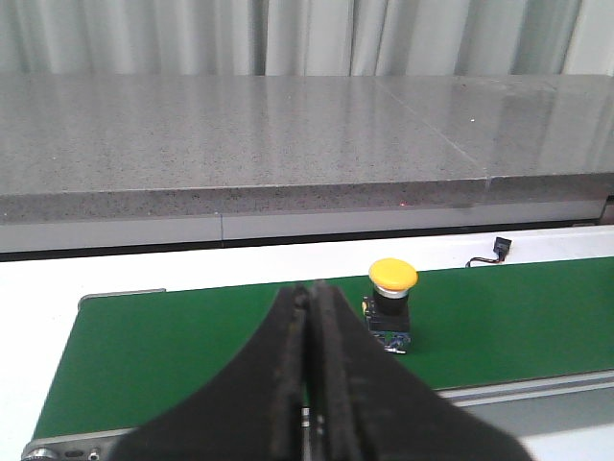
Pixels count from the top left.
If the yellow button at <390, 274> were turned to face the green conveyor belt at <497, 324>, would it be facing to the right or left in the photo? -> right
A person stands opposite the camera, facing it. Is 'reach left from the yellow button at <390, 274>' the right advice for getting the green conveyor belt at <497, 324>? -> yes
